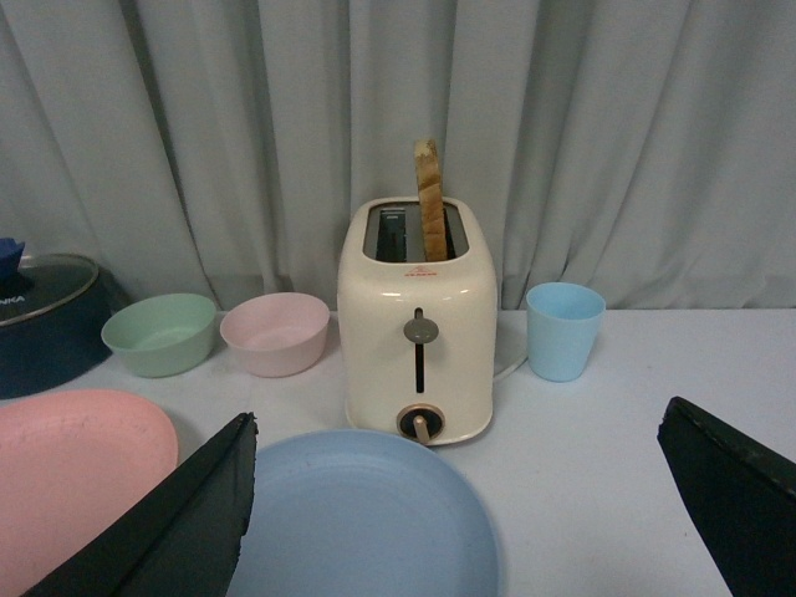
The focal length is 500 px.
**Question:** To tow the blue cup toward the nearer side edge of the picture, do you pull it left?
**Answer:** No

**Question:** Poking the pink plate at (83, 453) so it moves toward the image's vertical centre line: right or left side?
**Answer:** Left

